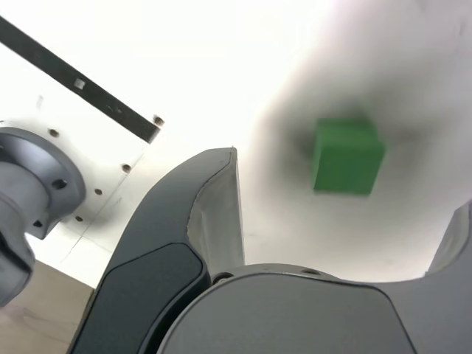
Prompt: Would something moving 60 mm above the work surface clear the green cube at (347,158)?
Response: yes

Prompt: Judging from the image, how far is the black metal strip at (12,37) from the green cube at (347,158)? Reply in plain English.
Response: The distance is about 256 mm.

